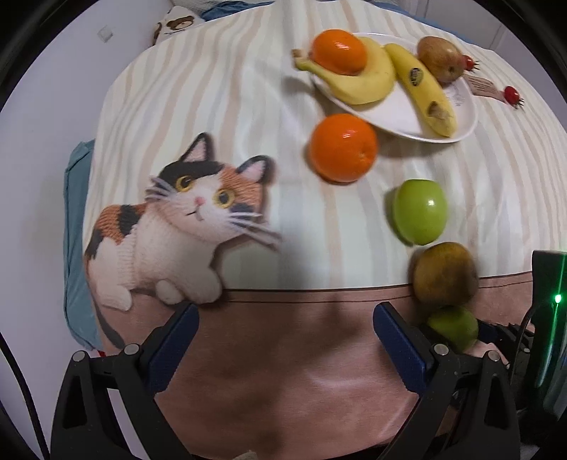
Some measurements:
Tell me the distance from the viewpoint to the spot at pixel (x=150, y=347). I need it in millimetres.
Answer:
approximately 65mm
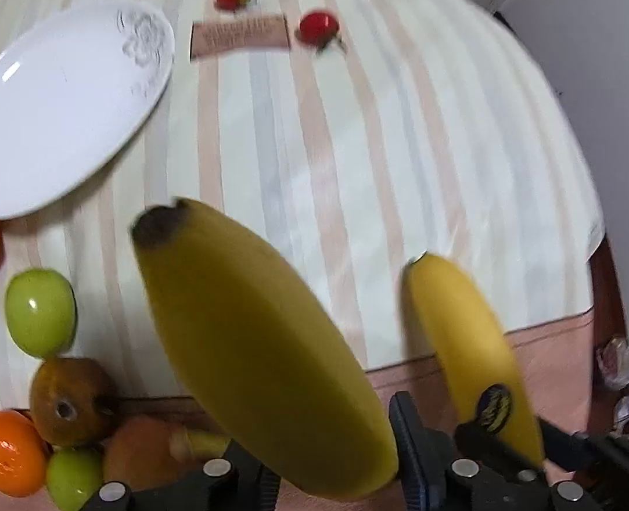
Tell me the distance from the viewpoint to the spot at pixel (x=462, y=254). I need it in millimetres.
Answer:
approximately 172mm
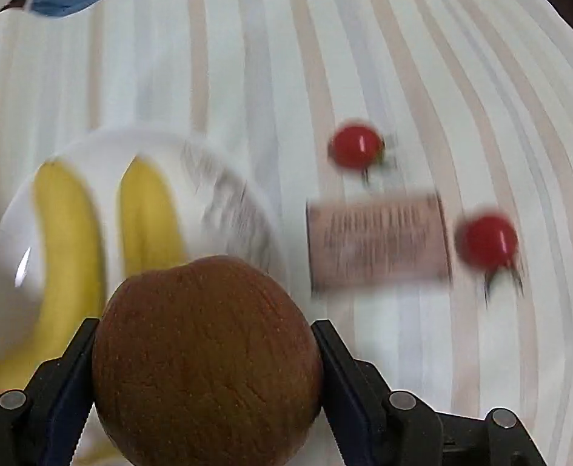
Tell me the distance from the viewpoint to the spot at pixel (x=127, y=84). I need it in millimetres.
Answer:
approximately 234mm
